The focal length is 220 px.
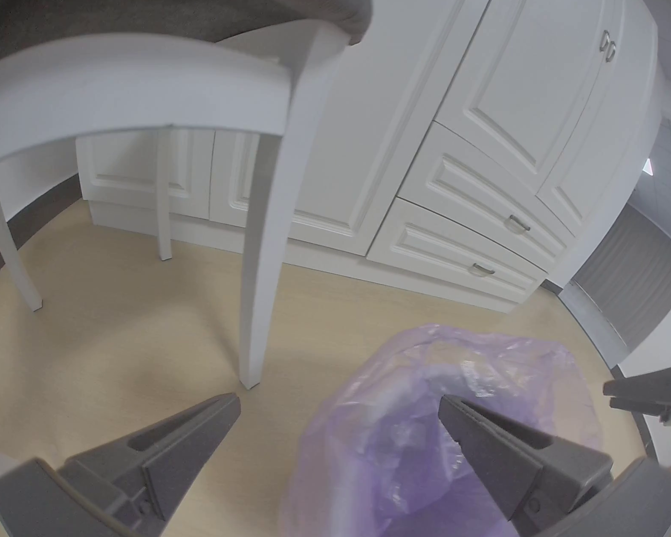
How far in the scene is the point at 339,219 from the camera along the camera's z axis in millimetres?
515

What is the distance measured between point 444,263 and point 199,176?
67.1 cm

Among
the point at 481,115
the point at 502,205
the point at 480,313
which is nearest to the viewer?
the point at 481,115

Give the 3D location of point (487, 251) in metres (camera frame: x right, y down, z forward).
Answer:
(0.463, -0.059, 0.594)

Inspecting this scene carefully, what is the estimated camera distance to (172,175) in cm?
40.3

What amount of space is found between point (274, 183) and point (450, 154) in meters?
0.454

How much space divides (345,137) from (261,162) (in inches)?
13.29

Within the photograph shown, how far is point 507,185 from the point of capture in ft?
1.529

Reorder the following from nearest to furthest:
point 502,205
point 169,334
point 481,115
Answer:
point 169,334
point 481,115
point 502,205

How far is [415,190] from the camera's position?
0.476m

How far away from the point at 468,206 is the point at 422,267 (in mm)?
214

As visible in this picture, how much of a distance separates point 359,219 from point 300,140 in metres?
0.402

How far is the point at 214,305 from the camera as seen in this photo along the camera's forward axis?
41.2cm

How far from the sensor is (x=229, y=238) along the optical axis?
52.9 cm

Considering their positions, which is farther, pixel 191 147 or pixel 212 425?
pixel 191 147

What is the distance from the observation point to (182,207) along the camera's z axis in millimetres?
451

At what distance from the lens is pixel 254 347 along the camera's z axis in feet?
0.784

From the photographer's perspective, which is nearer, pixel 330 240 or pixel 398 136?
pixel 398 136

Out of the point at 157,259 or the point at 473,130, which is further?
the point at 157,259

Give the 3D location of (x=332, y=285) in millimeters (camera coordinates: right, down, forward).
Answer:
(-9, 44, 591)

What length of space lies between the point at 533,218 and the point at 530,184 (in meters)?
0.119

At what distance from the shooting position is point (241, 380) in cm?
30.7

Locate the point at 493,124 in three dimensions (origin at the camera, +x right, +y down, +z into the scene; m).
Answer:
(0.346, -0.329, 0.379)
